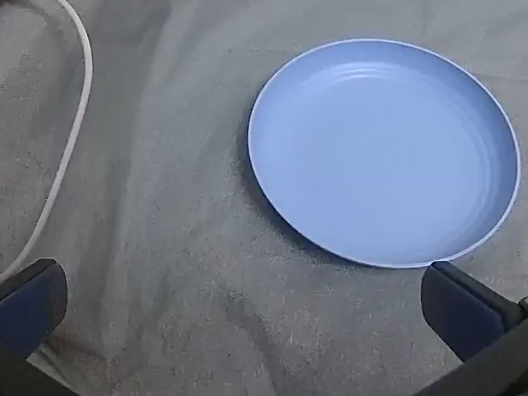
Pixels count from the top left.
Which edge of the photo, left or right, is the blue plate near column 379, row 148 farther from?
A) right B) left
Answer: B
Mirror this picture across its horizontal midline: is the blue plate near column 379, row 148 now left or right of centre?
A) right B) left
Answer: A
